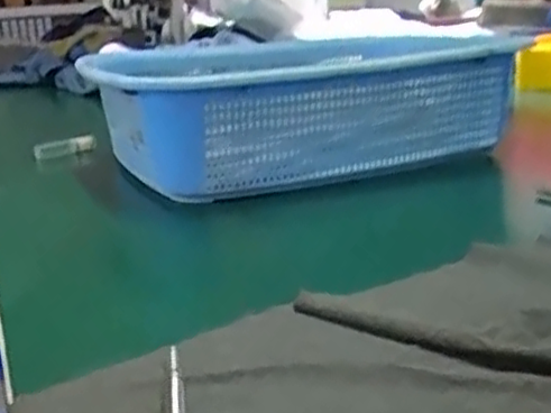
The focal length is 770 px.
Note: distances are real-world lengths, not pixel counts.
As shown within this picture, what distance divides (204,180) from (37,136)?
2.231 ft

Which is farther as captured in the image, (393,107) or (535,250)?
(393,107)

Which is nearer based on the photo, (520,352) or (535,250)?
(520,352)

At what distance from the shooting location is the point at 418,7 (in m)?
1.555

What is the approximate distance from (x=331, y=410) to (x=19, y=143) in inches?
38.23

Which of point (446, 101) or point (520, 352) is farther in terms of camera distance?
point (446, 101)

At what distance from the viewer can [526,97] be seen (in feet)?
2.863

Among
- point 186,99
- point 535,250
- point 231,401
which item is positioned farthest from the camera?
point 186,99

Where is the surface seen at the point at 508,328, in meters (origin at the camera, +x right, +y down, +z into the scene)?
(0.093, 0.048, 0.308)

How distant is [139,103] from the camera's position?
51.4 centimetres

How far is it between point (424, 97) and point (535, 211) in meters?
0.117

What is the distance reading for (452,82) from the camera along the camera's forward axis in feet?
1.864

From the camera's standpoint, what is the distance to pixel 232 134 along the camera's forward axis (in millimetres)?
504

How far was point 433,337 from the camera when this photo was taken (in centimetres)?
30.4

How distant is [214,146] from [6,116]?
0.738 metres

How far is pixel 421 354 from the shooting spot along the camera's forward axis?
0.301 metres

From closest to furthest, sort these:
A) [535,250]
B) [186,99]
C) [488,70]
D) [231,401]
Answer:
[231,401], [535,250], [186,99], [488,70]

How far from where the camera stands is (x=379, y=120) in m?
0.542

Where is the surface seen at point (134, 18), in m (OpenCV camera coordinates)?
(-0.281, -0.373, 1.517)

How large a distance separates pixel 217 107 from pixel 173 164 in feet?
0.189

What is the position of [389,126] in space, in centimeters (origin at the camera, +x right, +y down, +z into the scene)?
(8.1, -5.7, 54.9)

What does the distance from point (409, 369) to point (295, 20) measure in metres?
0.998

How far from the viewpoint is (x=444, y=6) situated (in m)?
1.500
